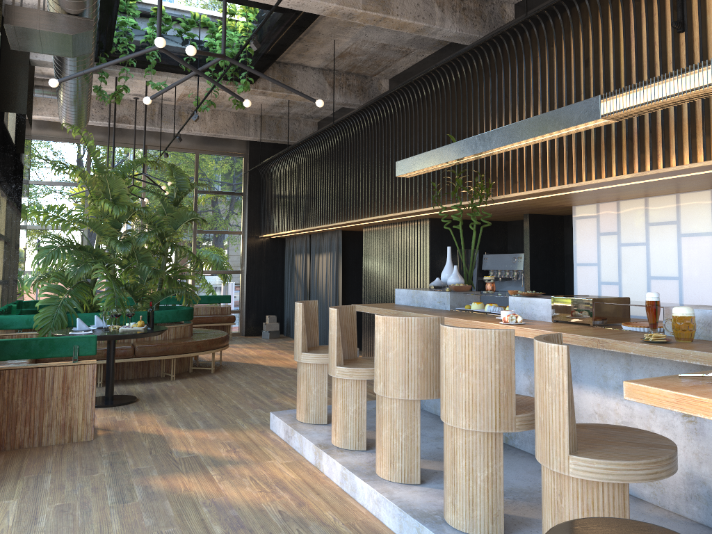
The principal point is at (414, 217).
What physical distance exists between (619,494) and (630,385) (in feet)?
1.91

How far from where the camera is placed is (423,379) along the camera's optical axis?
11.9 ft

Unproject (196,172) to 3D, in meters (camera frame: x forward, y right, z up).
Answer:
(12.50, -4.42, 0.91)

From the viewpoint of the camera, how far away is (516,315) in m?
3.96

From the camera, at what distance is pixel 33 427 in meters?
4.86

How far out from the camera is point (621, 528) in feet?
5.55

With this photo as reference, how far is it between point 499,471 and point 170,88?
11.2 feet

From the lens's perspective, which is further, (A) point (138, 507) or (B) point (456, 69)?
(B) point (456, 69)

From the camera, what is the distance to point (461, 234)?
5.56 meters

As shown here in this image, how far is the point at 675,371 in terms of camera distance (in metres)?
3.22

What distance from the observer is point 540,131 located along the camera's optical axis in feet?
13.9

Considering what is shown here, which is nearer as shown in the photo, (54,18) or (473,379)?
(473,379)

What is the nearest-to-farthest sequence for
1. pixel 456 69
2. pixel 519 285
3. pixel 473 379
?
1. pixel 473 379
2. pixel 456 69
3. pixel 519 285

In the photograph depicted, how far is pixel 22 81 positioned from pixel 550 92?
6441 millimetres

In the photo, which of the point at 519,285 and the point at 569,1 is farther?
the point at 519,285

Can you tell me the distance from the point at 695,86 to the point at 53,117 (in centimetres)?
1075

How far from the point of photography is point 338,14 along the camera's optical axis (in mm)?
6292

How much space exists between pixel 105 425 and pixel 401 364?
3.41 meters

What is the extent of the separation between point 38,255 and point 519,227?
6.01m

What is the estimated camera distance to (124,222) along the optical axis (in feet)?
27.5

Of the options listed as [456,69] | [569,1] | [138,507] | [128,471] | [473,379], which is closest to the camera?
[473,379]

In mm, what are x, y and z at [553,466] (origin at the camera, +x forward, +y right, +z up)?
(2352, 531, -947)

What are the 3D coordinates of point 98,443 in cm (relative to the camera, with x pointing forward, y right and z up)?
(494, -253, -181)
